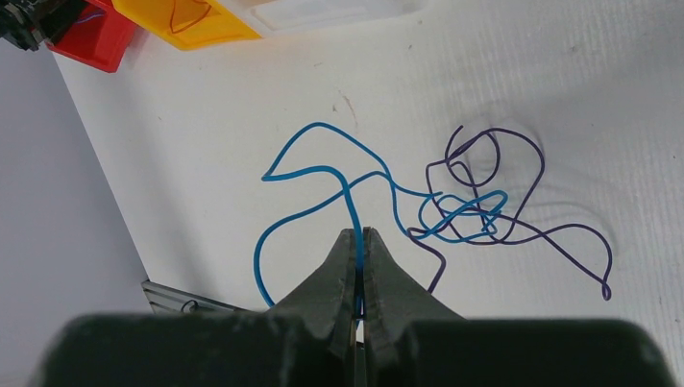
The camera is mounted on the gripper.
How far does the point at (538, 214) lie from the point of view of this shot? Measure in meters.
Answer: 0.253m.
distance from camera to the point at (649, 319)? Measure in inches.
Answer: 9.2in.
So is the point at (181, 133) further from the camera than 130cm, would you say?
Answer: No.
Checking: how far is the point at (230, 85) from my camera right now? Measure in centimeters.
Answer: 41.0cm.
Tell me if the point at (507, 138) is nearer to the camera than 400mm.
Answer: Yes.
